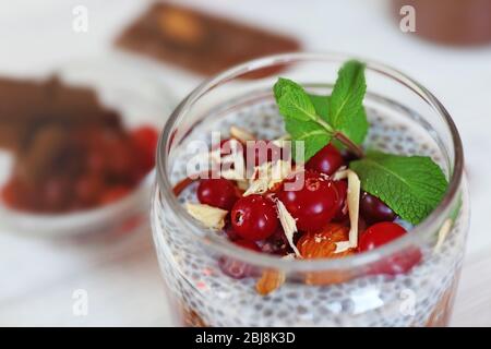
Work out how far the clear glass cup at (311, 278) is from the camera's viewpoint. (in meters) 0.299
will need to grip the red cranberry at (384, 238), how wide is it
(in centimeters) 1.3
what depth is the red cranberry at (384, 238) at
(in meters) 0.314
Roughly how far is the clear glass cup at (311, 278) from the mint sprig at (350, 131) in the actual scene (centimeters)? 6.4
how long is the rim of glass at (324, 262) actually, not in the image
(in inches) 2.9
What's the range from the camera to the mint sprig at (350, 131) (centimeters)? 35.0
